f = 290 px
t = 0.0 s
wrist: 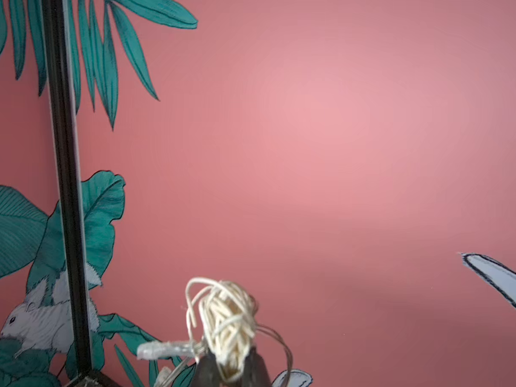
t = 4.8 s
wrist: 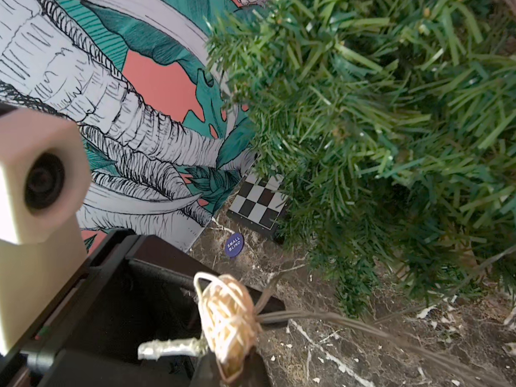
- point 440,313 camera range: 33.3 cm
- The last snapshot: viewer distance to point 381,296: 37.4 cm
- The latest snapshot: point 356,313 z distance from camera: 25.8 cm
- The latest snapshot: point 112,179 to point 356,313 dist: 50.3 cm
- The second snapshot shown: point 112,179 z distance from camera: 55.8 cm
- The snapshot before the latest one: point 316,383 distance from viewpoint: 51.9 cm
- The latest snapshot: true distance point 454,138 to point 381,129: 4.3 cm
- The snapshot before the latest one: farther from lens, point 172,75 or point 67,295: point 67,295
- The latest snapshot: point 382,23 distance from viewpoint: 13.7 cm
